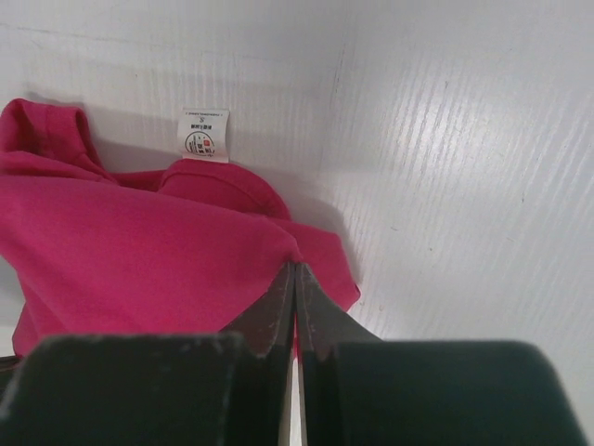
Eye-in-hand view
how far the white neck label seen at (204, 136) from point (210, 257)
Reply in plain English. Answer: About 6.8 cm, straight-line.
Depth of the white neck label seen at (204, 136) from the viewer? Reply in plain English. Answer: Looks like 18.7 cm.
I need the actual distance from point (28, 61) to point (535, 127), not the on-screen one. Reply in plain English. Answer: approx 25.7 cm
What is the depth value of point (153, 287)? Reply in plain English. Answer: I'd estimate 16.4 cm.
